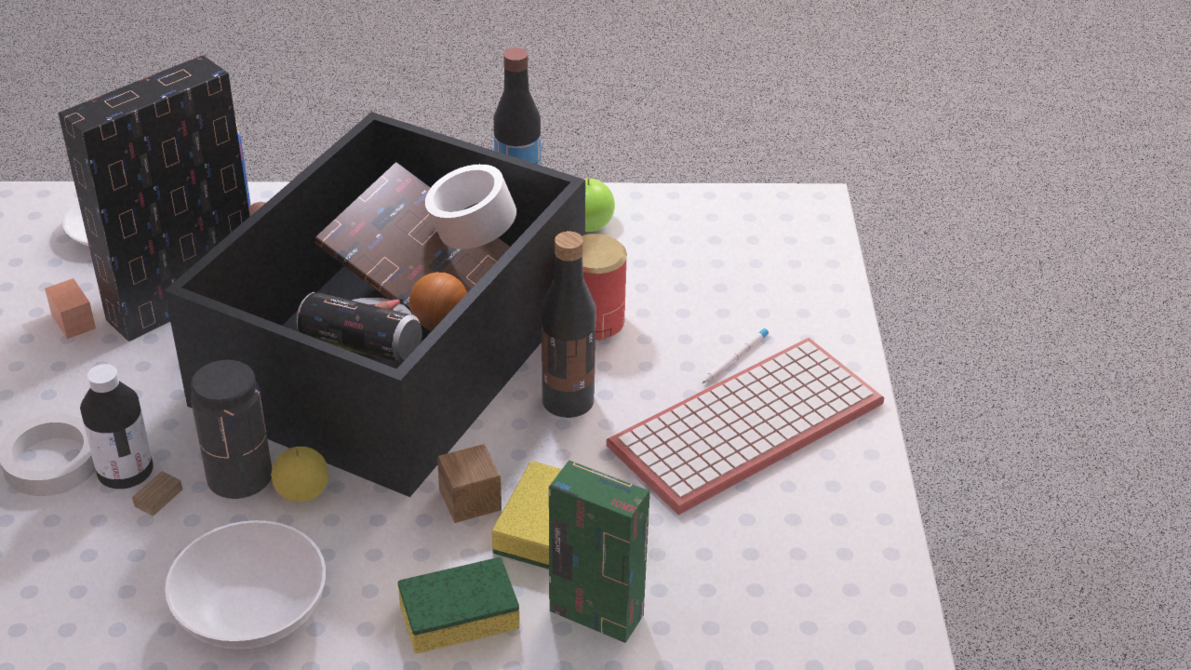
How far does the keyboard at pixel (x=742, y=424) lie from the point of view of this shot? In m, please. Tell me briefly. The camera is 1.86 metres from the keyboard at pixel (x=742, y=424).
What's the camera depth reading for the bottle at pixel (x=568, y=333)? In m, please. Tell me briefly. It's about 1.81 metres away.
Range to pixel (x=884, y=373)? In m, please. Tell me briefly. The depth is 1.95 metres.
